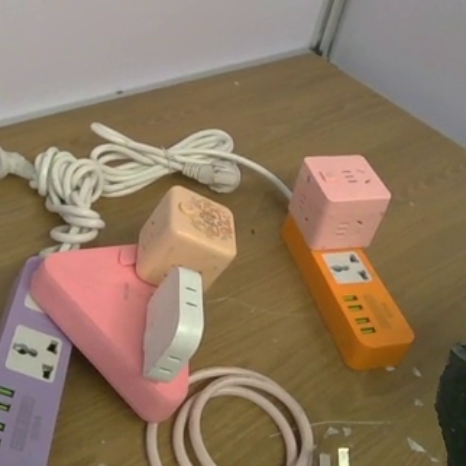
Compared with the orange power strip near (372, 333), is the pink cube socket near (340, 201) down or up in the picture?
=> Up.
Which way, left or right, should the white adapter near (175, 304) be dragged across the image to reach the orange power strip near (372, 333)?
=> Right.
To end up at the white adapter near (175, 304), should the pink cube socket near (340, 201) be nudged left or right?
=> Left.
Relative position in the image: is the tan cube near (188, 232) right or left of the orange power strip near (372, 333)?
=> Left.
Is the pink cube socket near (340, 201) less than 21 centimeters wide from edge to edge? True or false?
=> True.
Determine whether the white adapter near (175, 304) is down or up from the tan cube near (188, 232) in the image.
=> Down.
